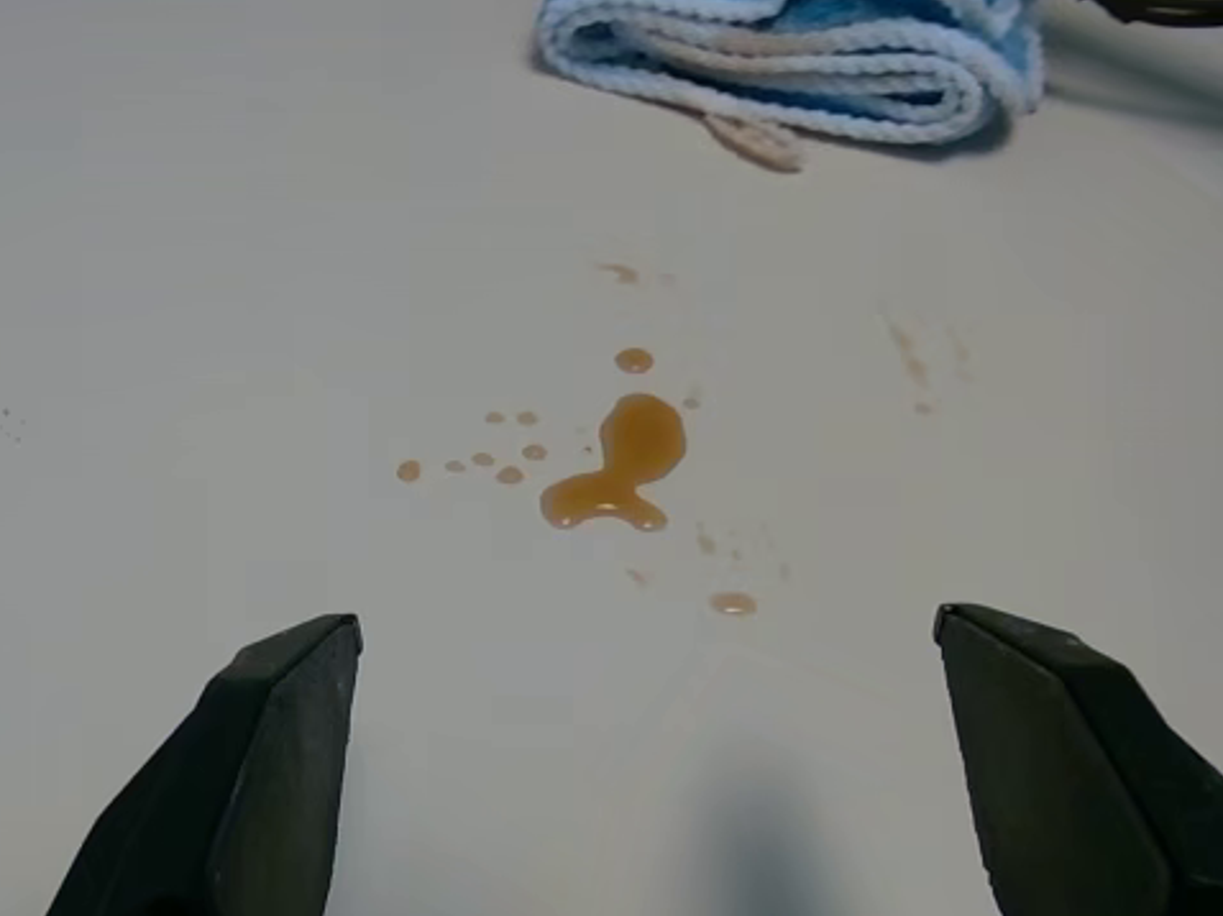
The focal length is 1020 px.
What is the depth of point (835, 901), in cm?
16.4
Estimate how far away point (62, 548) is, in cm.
18.8
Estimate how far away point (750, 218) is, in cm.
30.2
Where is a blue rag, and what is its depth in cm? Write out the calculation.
Pixel: (889, 65)
Endpoints: (548, 66), (1040, 66)
Size in pixels = 1040 − 548 = 492 px
Real size ≈ 17.2 cm
Distance = focal length × real size ÷ size in pixels = 1020 × 17.2 ÷ 492 = 35.7 cm
